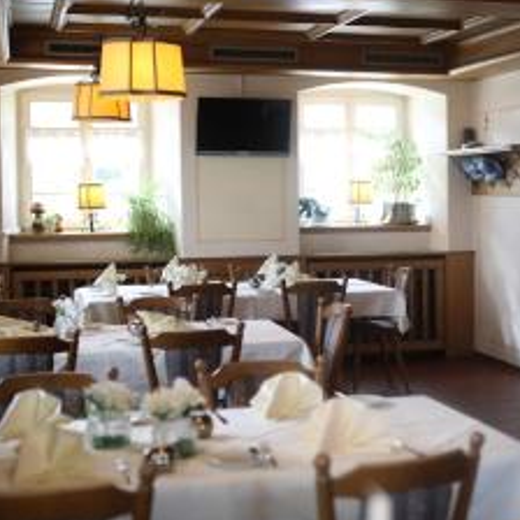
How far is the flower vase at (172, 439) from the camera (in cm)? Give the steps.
Edge pixels: (151, 437), (197, 438)
Actual span ≈ 13.4 cm
Span in pixels = √((197 - 151)² + (438 - 437)²) = 46 px
Focal length ≈ 1120 px
Distance = focal length × actual span / span in pixels = 1120 × 13.4 / 46 = 326.3 cm
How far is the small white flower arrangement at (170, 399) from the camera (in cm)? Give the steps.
Edge pixels: (146, 414), (198, 390)
Actual span ≈ 16.7 cm
Span in pixels = √((198 - 146)² + (414 - 390)²) = 57 px
Distance = focal length × actual span / span in pixels = 1120 × 16.7 / 57 = 328.1 cm
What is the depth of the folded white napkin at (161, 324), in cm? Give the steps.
Edge pixels: (140, 323), (190, 323)
Actual span ≈ 26.6 cm
Span in pixels = 190 - 140 = 50 px
Distance = focal length × actual span / span in pixels = 1120 × 26.6 / 50 = 595.8 cm
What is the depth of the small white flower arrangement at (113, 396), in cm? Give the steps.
Edge pixels: (84, 394), (136, 397)
Actual span ≈ 15.5 cm
Span in pixels = √((136 - 84)² + (397 - 394)²) = 52 px
Distance = focal length × actual span / span in pixels = 1120 × 15.5 / 52 = 333.8 cm
